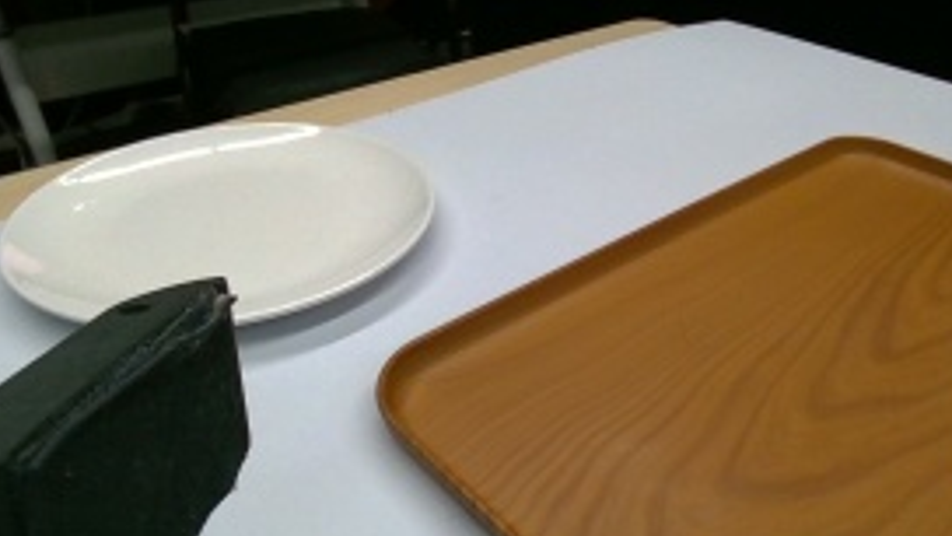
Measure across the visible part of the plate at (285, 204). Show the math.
Real size ~ 19.6 cm
Edge pixels: (8, 222), (428, 222)
Size in the image = 428 - 8 = 420 px
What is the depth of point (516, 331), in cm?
32.5
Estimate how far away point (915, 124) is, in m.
0.544
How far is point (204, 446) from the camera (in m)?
0.081
